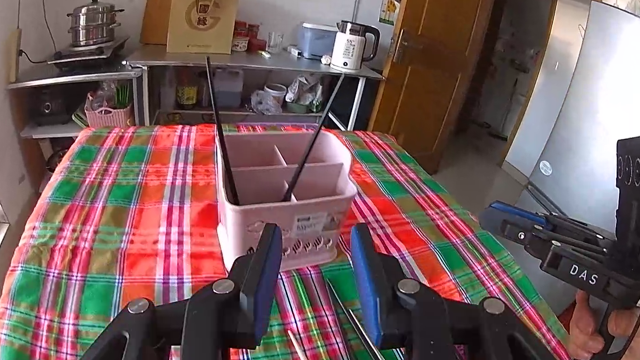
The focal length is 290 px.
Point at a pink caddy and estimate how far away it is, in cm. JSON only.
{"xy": [285, 208], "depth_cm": 28.3}
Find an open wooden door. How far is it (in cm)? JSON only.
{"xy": [438, 17], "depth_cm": 134.6}
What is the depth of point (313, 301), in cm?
30.1
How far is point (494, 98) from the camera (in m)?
3.236
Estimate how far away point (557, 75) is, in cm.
189.9
